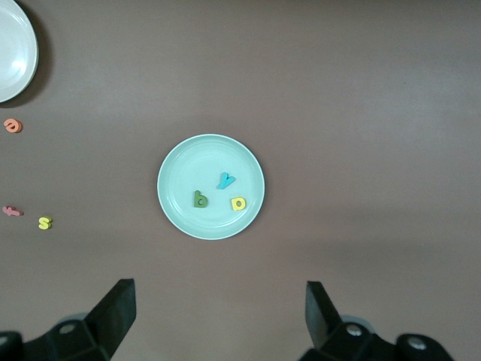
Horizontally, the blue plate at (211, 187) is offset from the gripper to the left.
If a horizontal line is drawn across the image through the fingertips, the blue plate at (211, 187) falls above it.
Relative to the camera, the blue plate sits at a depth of 0.559 meters.
